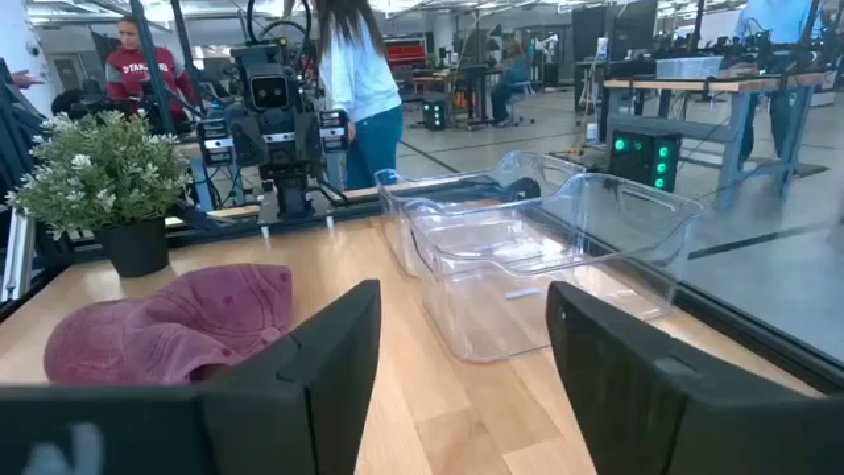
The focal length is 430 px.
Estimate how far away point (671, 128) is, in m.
3.147
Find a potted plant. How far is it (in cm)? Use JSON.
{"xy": [103, 185], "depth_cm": 50.9}
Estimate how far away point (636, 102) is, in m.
3.437
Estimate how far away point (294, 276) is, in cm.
55.8
